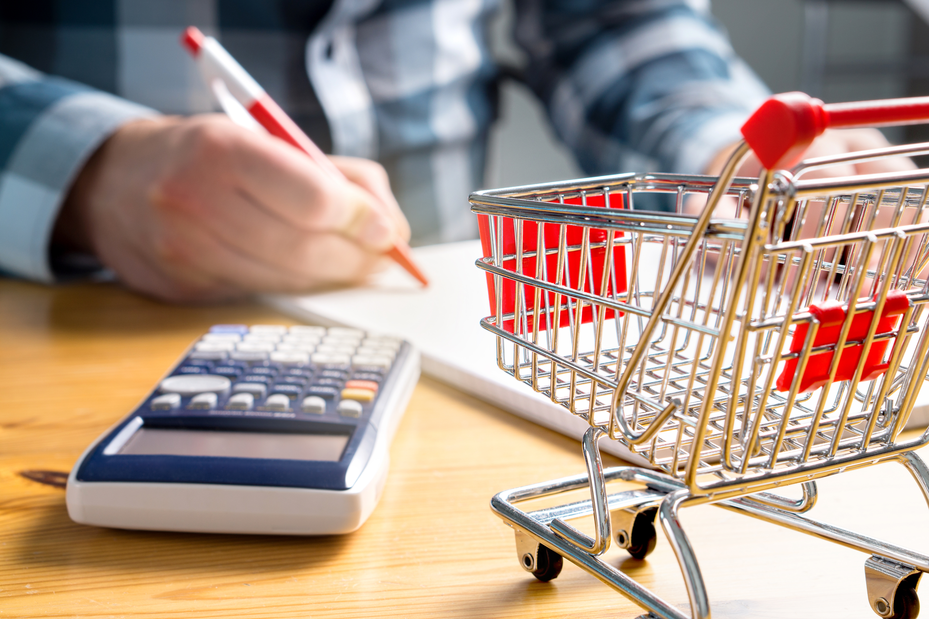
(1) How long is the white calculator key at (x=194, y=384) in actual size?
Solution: 0.8 inches
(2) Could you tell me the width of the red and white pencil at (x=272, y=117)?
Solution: 0.4 inches
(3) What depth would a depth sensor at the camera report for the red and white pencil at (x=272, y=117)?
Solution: 17.1 inches
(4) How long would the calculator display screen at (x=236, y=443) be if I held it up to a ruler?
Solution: 2.2 inches
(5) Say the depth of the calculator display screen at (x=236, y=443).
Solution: 11.1 inches
